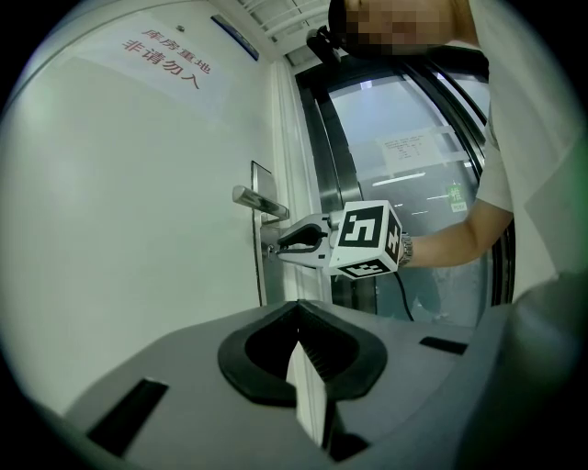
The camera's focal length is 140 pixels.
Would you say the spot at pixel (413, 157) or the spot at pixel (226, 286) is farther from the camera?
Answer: spot at pixel (413, 157)
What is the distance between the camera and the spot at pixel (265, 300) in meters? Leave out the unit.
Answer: 0.248
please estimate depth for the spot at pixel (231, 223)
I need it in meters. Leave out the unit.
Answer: 0.218
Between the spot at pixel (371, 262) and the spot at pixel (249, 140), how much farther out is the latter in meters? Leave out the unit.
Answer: 0.150
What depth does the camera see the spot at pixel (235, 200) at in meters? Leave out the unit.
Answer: 0.161
